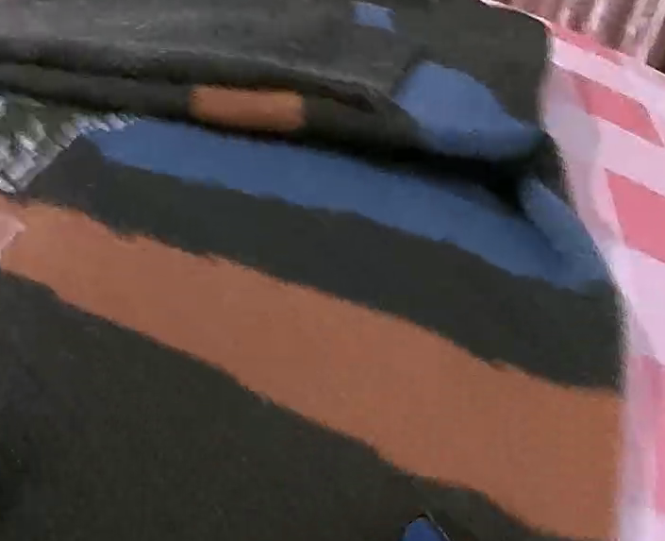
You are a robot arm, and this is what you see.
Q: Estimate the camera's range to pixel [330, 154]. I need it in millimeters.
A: About 182 mm.
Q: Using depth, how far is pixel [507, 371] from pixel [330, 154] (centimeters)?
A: About 8.7 cm.
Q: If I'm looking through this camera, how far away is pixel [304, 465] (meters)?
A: About 0.110 m.
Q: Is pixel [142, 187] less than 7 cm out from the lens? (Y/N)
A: N.
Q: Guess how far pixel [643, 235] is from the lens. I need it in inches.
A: About 8.4 in.
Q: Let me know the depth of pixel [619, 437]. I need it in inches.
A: About 5.0 in.
